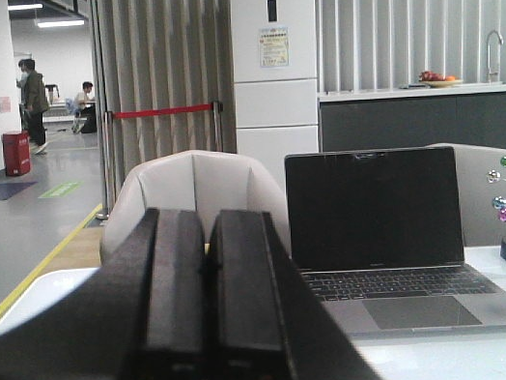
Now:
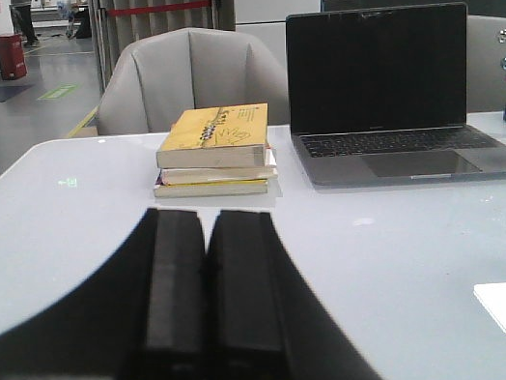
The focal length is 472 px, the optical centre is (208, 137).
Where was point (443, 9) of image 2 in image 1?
[432, 152]
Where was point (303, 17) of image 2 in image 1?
[301, 157]
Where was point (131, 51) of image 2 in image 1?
[137, 174]
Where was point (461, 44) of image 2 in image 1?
[452, 185]
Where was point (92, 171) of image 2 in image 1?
hidden
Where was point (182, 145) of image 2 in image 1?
hidden
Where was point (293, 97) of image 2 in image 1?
[293, 231]
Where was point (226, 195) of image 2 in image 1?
hidden
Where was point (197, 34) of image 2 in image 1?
[200, 156]
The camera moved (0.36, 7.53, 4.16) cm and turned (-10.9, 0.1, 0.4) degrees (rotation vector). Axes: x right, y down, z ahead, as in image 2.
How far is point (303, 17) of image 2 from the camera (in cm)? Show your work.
Match in image 1: (301, 157)
Lens distortion: small
Without the rotation = (301, 157) rotated by (10.9, -0.1, -0.4) degrees = (301, 66)
Disparity in y = 66 - 17 = 49 px
Pixels from centre = 66 - 137 = -71 px
Depth = (focal length * move down - pixels from centre * move ahead) / disparity = (472 * 7.53 - (-71) * 4.16) / 49 = (3554.16 - (-295.36)) / 49 = 3849.52 / 49 = 78.6 cm
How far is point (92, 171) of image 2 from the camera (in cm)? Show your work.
Match in image 1: hidden, so can't triangulate
Depth by eye ~ 75.4 cm
